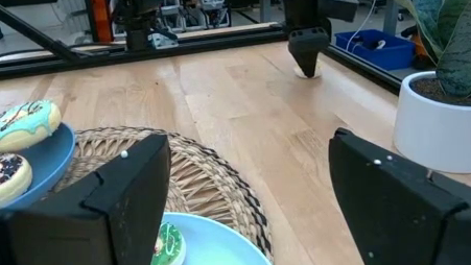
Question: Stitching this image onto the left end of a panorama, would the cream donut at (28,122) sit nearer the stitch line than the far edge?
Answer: No.

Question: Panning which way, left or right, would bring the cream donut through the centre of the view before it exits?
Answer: Left.

